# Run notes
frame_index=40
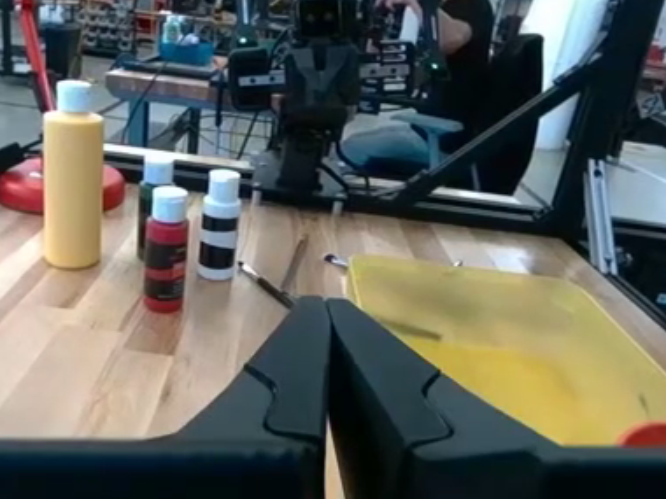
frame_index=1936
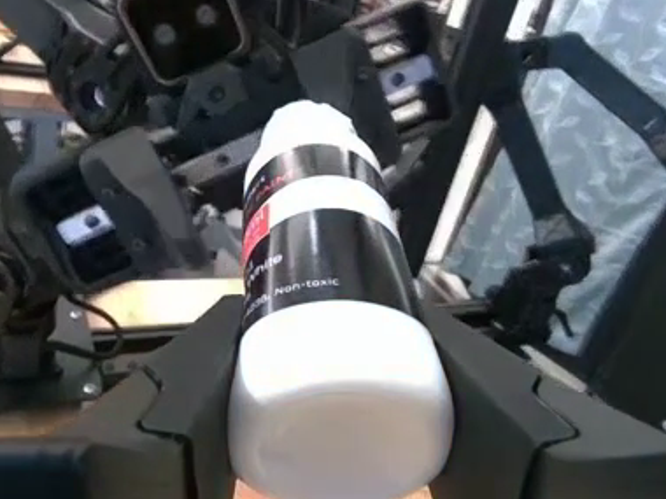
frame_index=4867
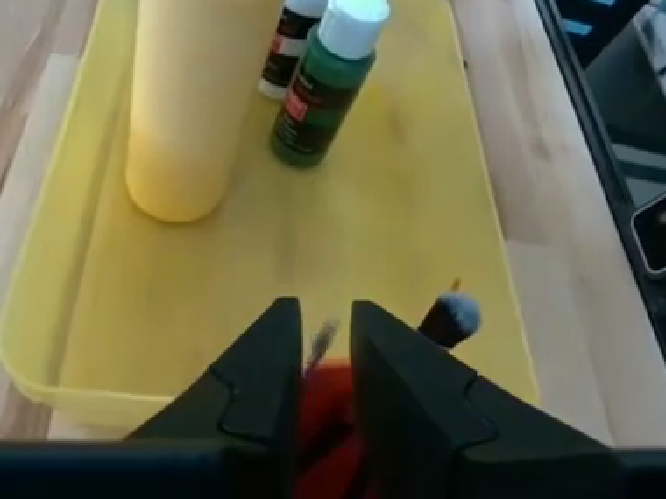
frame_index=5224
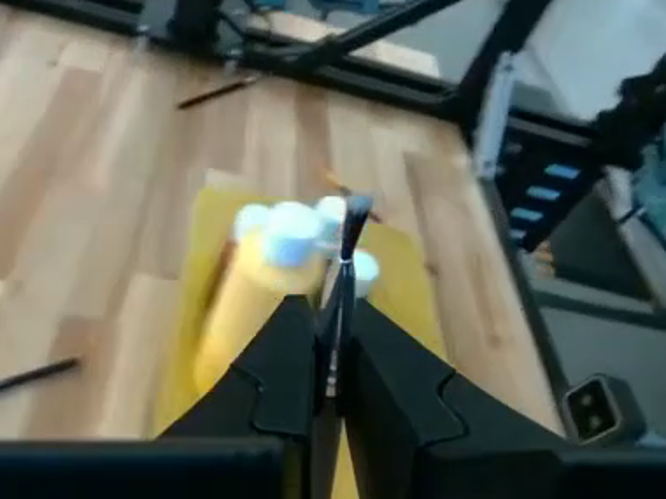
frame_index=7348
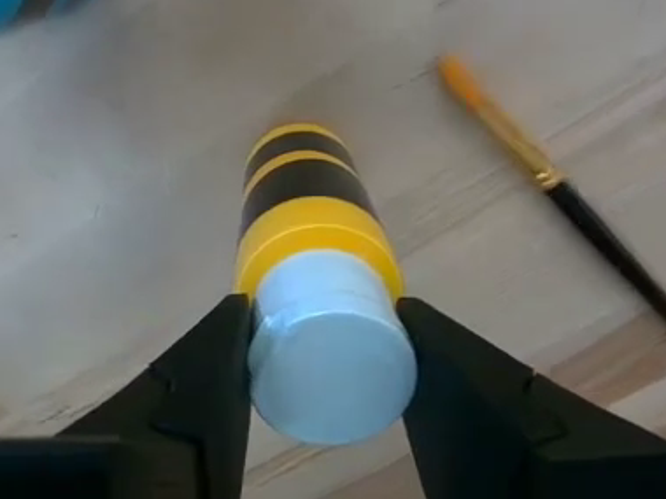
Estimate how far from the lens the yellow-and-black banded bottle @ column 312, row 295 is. 94 mm
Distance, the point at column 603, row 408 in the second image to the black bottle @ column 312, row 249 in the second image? 46 mm
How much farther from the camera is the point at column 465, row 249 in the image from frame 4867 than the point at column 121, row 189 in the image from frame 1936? 66 mm
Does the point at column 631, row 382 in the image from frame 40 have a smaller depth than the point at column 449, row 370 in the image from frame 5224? no
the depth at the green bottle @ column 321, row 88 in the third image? 271 mm
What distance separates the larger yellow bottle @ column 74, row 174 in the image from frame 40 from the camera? 471 mm
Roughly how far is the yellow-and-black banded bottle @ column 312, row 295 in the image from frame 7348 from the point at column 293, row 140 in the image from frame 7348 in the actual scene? 77 mm
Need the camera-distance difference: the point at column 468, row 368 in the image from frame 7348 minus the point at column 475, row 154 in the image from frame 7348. -112 mm
